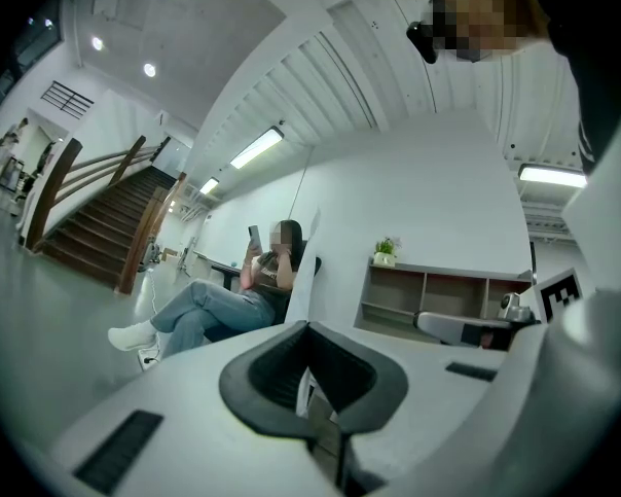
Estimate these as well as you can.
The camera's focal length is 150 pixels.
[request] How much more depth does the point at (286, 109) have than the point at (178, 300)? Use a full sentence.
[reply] The offset in depth of the point at (286, 109) relative to the point at (178, 300) is 1058 millimeters.
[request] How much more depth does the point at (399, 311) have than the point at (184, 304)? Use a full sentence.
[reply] The offset in depth of the point at (399, 311) relative to the point at (184, 304) is 139 millimeters.
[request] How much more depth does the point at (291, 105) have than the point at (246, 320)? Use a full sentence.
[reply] The offset in depth of the point at (291, 105) relative to the point at (246, 320) is 783 millimeters.
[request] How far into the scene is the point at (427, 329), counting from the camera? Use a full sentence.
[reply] From the viewpoint of this photo, the point at (427, 329) is 148 millimeters away.
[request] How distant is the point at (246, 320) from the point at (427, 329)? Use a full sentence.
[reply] Between the point at (427, 329) and the point at (246, 320), the distance is 823 millimeters.
